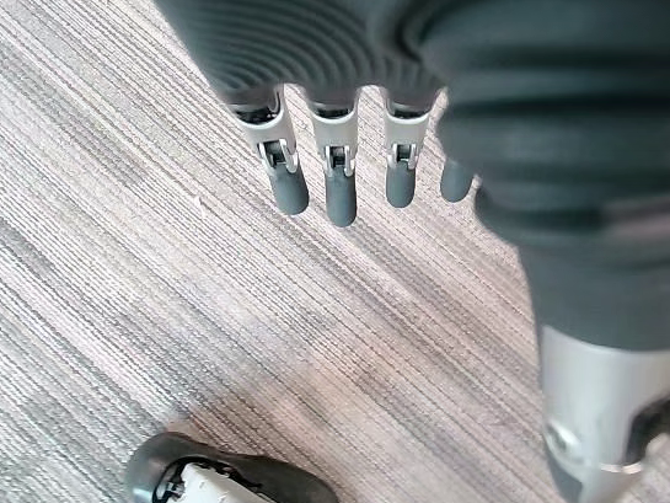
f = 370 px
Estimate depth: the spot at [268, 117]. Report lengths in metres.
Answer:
0.124 m
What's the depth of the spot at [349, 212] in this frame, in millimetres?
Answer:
170 mm
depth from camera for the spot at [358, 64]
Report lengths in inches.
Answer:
3.0 in
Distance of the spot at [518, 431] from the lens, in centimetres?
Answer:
37.7 cm
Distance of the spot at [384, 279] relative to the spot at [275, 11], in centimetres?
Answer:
35.9 cm
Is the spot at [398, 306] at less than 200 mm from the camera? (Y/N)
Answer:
N
